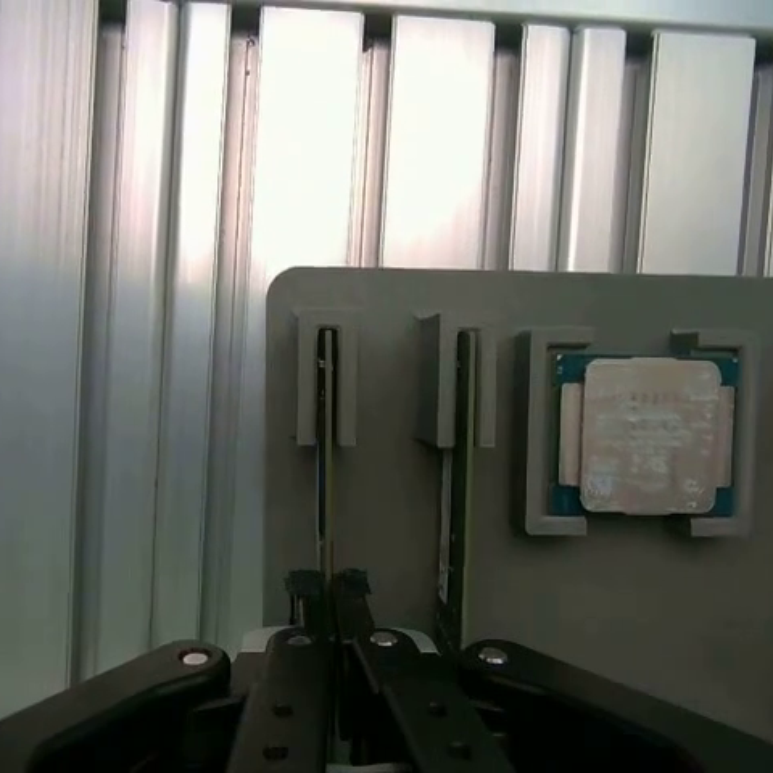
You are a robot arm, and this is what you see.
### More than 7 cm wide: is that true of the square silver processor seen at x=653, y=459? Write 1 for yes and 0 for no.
0

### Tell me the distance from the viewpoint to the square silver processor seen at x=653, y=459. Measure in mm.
172 mm

